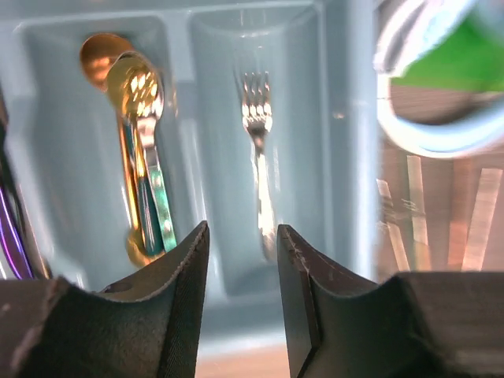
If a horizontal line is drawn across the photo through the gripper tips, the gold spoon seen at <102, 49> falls above it.
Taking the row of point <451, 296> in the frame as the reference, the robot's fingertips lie above it.
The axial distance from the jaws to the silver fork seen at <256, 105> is 17.5 centimetres.
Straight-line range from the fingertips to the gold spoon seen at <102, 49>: 20.3 centimetres.
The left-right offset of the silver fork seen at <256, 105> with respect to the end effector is 0.8 centimetres right.
